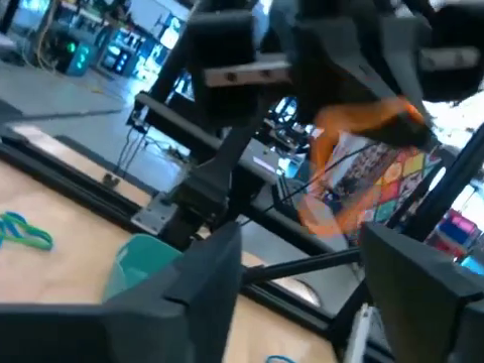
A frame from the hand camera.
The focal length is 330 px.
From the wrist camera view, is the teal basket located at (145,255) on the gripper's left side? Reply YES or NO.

YES

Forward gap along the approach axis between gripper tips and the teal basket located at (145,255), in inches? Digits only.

12.4

